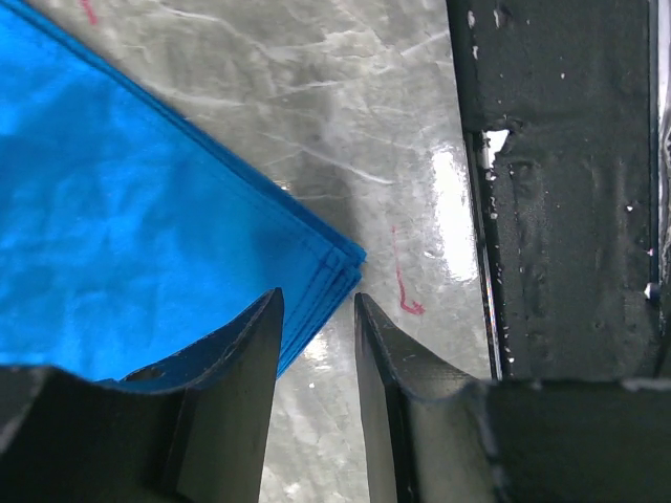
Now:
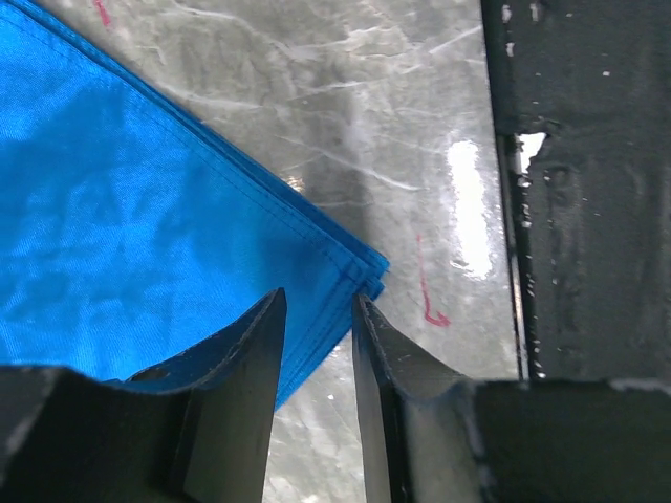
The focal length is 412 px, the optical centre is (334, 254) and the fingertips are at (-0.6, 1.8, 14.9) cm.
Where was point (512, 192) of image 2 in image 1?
[480, 185]
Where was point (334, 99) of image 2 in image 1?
[313, 97]
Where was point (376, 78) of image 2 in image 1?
[352, 78]
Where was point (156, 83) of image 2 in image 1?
[142, 81]
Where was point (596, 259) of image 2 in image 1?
[558, 248]
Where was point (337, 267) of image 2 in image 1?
[316, 257]
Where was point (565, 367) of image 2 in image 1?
[533, 352]
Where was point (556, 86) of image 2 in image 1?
[518, 87]
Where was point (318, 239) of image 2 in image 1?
[298, 230]
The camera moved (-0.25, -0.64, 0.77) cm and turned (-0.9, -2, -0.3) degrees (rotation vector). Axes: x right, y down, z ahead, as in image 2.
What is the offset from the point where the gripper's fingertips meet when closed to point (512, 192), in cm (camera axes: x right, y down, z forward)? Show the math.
Same point in image 1: (480, 185)
Lens distortion: small
With the camera's turn undone = (480, 185) rotated by (0.9, 2, 0.3) degrees = (497, 178)
Shift in x = 497 - 512 = -15 px
Pixels from centre = 497 - 334 = 163 px
Depth = (focal length * move right - pixels from centre * move ahead) / shift = (412 * (-0.25) - 163 * 0.77) / (-15) = (-103 - 125.51) / (-15) = -228.51 / (-15) = 15.2 cm
Right of the camera = (x - centre x) * depth / focal length = (512 - 334) * 15.2 / 412 = 6.6 cm
Down from the camera = (y - centre y) * depth / focal length = (192 - 254) * 15.2 / 412 = -2.3 cm
Offset = (right, down, depth) - fingertips = (6.6, -2.3, 15.2) - (-0.6, 1.8, 14.9) = (7.2, -4.1, 0.3) cm
Between the fingers? no
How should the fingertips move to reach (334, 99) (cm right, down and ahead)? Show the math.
Same point in image 1: (313, 97)
Lens distortion: small
With the camera's turn undone = (313, 97) rotated by (0.9, 2, 0.3) degrees = (328, 90)
Shift in y = 90 - 99 = -9 px, too small to triangulate
Depth ~ 14.7 cm
Right of the camera = (x - centre x) * depth / focal length = (334 - 334) * 14.7 / 412 = 0.0 cm
Down from the camera = (y - centre y) * depth / focal length = (99 - 254) * 14.7 / 412 = -5.5 cm
Offset = (right, down, depth) - fingertips = (0.0, -5.5, 14.7) - (-0.6, 1.8, 14.9) = (0.6, -7.3, -0.2) cm
Between the fingers? no
